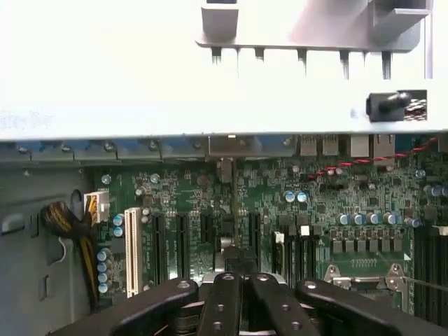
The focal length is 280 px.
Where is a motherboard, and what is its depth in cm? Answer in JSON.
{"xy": [334, 218], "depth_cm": 23.8}
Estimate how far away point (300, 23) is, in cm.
25.1
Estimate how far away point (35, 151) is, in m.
0.13
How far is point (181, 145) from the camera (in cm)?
12.5
